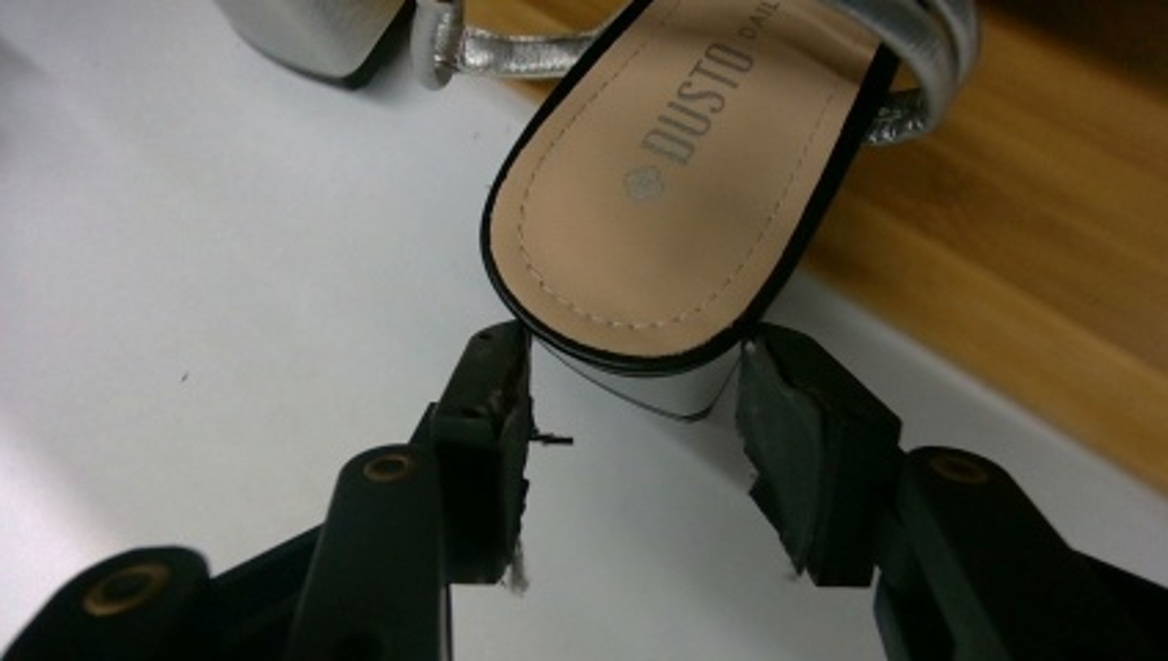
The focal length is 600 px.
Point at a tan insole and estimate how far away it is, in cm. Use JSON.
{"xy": [662, 177], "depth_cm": 9.7}
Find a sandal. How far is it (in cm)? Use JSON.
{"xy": [712, 114], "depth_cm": 10.0}
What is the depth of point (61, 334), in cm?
19.2
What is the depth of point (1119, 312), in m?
0.131
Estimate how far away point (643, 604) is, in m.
0.148
